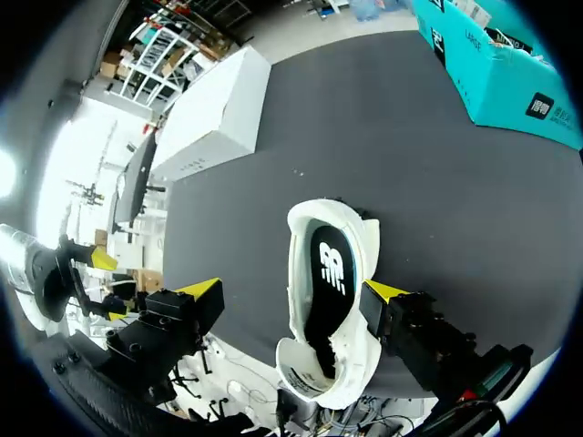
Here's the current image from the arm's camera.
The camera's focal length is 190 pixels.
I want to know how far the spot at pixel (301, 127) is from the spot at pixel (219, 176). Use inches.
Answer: roughly 8.8 inches
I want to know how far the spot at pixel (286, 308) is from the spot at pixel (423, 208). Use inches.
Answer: roughly 9.6 inches
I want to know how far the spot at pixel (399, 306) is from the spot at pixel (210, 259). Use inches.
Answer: roughly 15.7 inches
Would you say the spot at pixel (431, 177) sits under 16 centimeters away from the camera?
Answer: no
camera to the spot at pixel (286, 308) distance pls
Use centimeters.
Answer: roughly 27.8 centimeters
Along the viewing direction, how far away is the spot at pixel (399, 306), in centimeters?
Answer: roughly 6.8 centimeters
